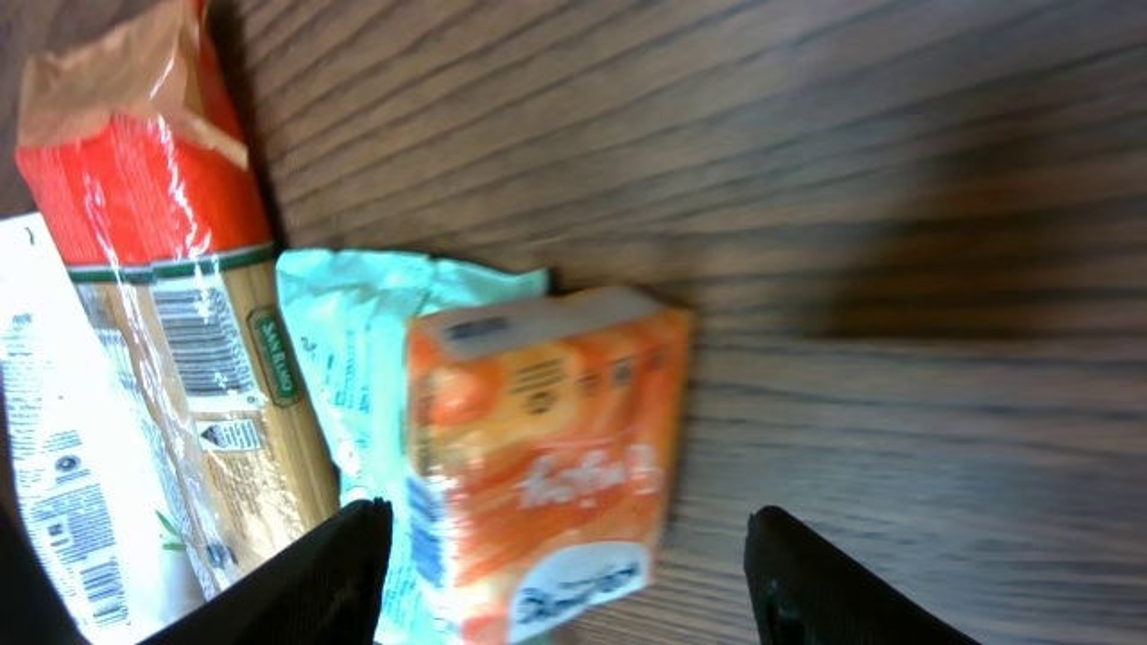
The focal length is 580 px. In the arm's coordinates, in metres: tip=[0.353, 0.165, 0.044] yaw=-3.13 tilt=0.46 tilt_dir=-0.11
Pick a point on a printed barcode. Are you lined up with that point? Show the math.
Printed barcode: at (198, 319)
Going straight down, the gripper lands at: (623, 455)
Offset right in the picture ~ -0.140 m
Offset up in the picture ~ 0.003 m
Picture right, in the arm's axes = (cos(yaw), sin(yaw)) = (cos(-3.13), sin(-3.13)) = (-1.000, -0.012)
Picture up, in the arm's axes = (-sin(yaw), cos(yaw)) = (0.012, -1.000)
Move = offset right * picture right + offset up * picture up = -0.140 * (-1.000, -0.012) + 0.003 * (0.012, -1.000) = (0.140, -0.001) m
Goal = tip + move = (0.353, 0.165) + (0.140, -0.001) = (0.493, 0.164) m
Length of the move = sqrt(0.140**2 + (-0.001)**2) = 0.140 m
Lined up (within 0.02 m)? 0.140 >= 0.02, so no
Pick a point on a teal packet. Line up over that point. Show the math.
Teal packet: at (352, 292)
Going straight down, the gripper lands at: (623, 455)
Offset right in the picture ~ -0.080 m
Offset up in the picture ~ 0.019 m
Picture right, in the arm's axes = (cos(yaw), sin(yaw)) = (cos(-3.13), sin(-3.13)) = (-1.000, -0.012)
Picture up, in the arm's axes = (-sin(yaw), cos(yaw)) = (0.012, -1.000)
Move = offset right * picture right + offset up * picture up = -0.080 * (-1.000, -0.012) + 0.019 * (0.012, -1.000) = (0.080, -0.018) m
Goal = tip + move = (0.353, 0.165) + (0.080, -0.018) = (0.433, 0.147) m
Length of the move = sqrt(0.080**2 + (-0.018)**2) = 0.082 m
Lined up already (within 0.02 m)? 0.082 >= 0.02, so no
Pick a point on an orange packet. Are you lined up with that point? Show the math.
Orange packet: at (547, 375)
Going straight down, the gripper lands at: (623, 455)
Offset right in the picture ~ -0.011 m
Offset up in the picture ~ 0.020 m
Picture right, in the arm's axes = (cos(yaw), sin(yaw)) = (cos(-3.13), sin(-3.13)) = (-1.000, -0.012)
Picture up, in the arm's axes = (-sin(yaw), cos(yaw)) = (0.012, -1.000)
Move = offset right * picture right + offset up * picture up = -0.011 * (-1.000, -0.012) + 0.020 * (0.012, -1.000) = (0.011, -0.020) m
Goal = tip + move = (0.353, 0.165) + (0.011, -0.020) = (0.364, 0.145) m
Length of the move = sqrt(0.011**2 + (-0.020)**2) = 0.023 m
Lined up (within 0.02 m)? 0.023 >= 0.02, so no
